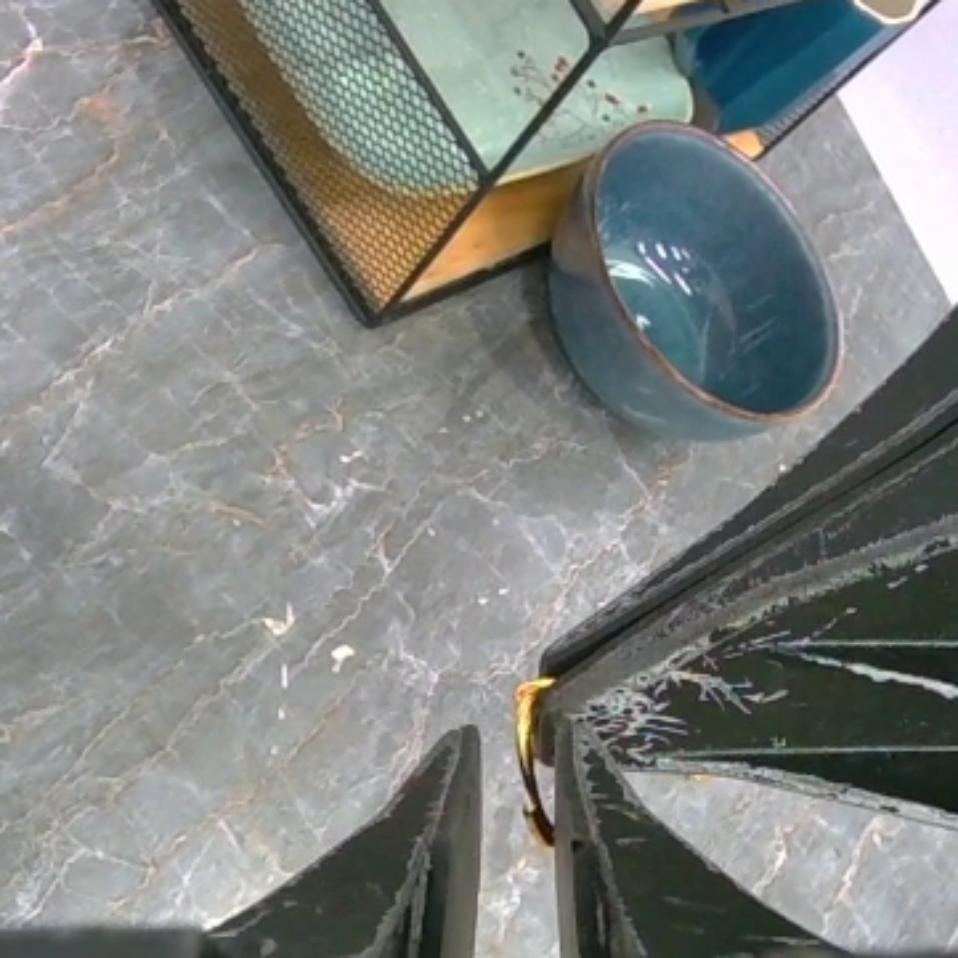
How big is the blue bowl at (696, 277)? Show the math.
Physical size ≈ 13.1 cm
Opposite edges: (610, 144), (755, 434)
Size in pixels = √((755 - 610)² + (434 - 144)²) = 324 px
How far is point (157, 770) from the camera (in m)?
0.323
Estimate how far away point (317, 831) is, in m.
0.345
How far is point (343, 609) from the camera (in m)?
0.372
